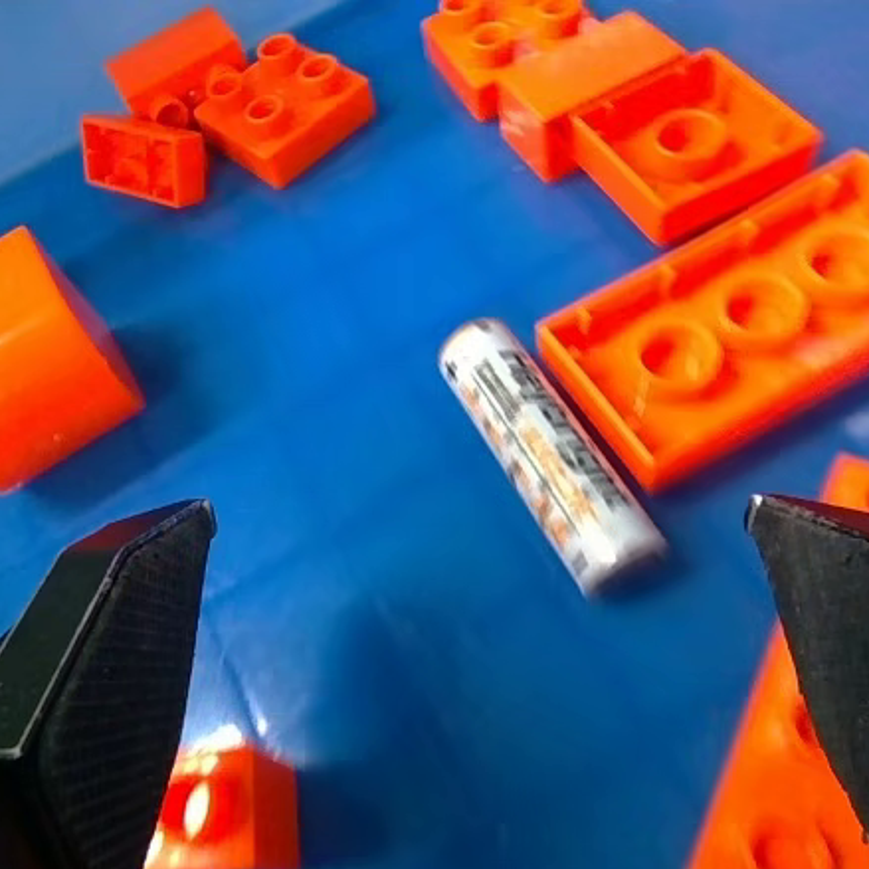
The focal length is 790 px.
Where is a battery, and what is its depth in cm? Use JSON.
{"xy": [553, 452], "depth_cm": 12.0}
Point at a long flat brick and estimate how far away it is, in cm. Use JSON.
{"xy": [765, 305], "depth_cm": 12.8}
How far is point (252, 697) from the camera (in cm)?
12.3
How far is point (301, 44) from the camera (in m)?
0.205
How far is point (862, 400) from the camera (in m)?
0.121
